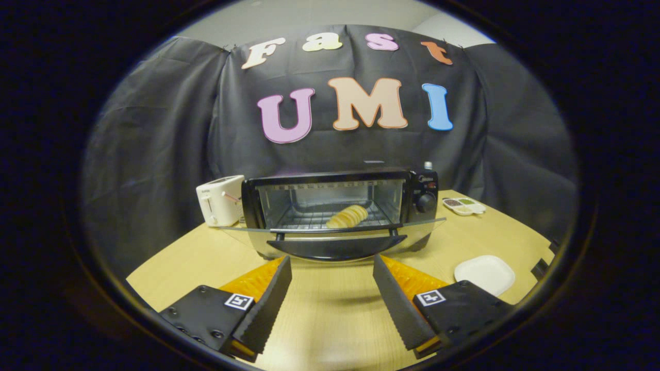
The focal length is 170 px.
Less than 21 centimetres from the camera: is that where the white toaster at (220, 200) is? no
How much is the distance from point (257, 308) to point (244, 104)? 95.4 centimetres
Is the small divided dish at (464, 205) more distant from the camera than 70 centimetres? no
